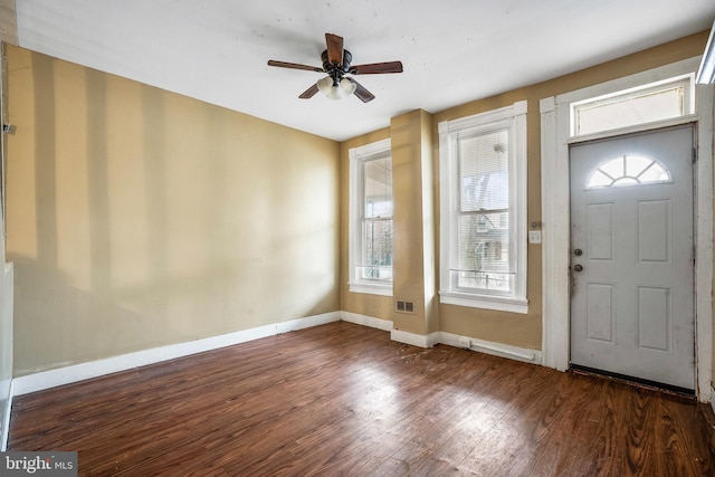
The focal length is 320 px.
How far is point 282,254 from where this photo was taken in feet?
14.7

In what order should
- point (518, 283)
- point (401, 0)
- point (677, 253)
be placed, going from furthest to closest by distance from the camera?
point (518, 283)
point (677, 253)
point (401, 0)

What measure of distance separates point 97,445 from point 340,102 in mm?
3634

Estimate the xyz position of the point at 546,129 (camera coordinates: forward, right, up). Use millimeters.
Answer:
(3207, 1886, 1090)

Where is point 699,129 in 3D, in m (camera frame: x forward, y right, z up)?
(2.49, 2.65, 0.85)

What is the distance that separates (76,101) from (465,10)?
3.39 m

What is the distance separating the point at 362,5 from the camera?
2.24m

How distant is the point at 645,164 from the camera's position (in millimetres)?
2760

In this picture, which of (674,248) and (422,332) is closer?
(674,248)

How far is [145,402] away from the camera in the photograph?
99.4 inches

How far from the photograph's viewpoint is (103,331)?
119 inches

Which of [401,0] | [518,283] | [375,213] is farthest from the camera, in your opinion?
[375,213]

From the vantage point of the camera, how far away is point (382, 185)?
484cm

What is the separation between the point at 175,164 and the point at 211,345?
2.09m

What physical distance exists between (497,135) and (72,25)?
394 cm

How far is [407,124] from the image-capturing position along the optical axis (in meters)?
4.06

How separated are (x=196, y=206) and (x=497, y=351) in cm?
372

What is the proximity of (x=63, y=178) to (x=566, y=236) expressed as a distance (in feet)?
15.2

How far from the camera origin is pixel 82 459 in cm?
187

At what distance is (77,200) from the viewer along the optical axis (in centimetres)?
291

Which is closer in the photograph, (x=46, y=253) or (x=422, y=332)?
(x=46, y=253)

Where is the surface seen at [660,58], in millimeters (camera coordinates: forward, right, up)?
(2670, 2515, 1491)

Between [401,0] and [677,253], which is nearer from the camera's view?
[401,0]
